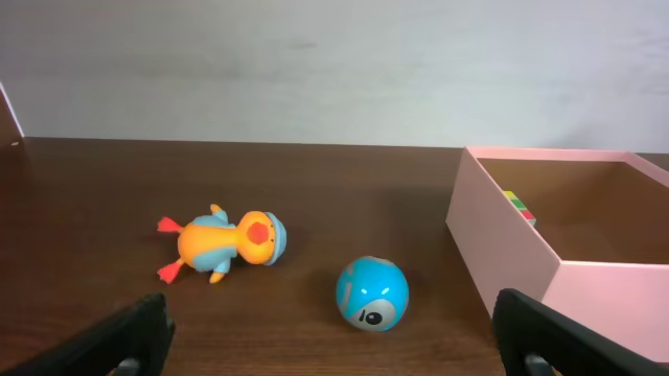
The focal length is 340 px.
The z-distance from the camera to the point at (624,326) is 24.1 cm.
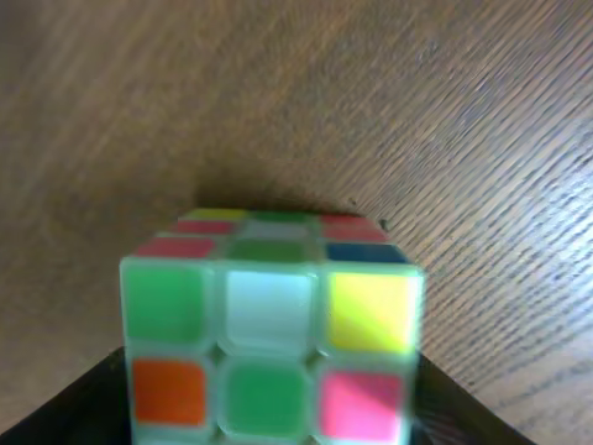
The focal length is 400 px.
The z-distance from the camera to the point at (467,418) is 6.6 cm.
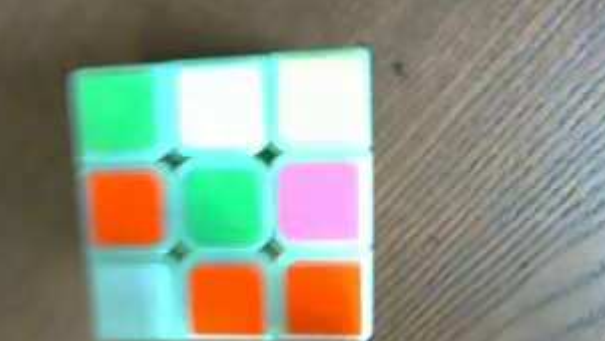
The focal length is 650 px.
The z-distance from the camera to the point at (277,293) is 12.7 cm.
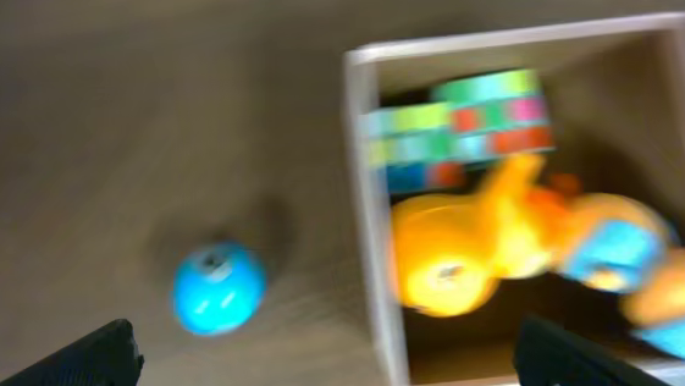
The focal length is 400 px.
The z-distance from the camera to the point at (601,340) is 26.7 cm.
